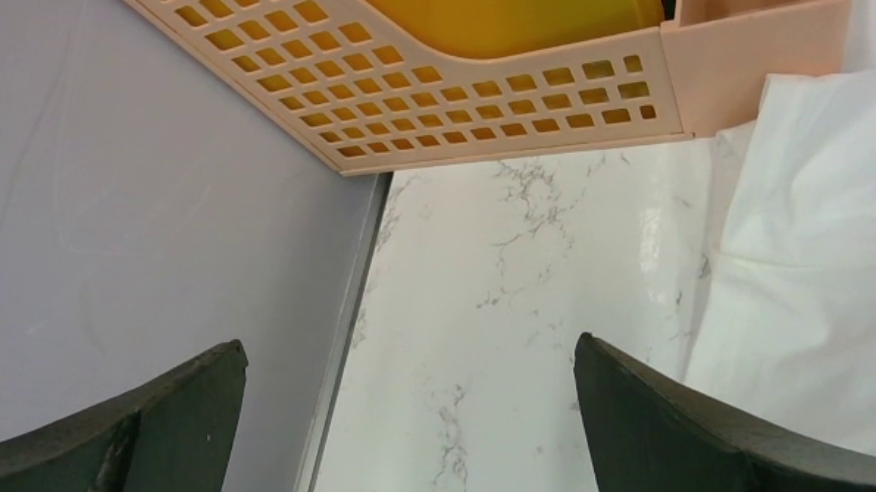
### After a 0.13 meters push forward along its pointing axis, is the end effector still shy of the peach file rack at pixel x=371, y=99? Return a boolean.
True

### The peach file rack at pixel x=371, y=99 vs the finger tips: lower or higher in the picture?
Higher

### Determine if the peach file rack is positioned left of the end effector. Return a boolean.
True

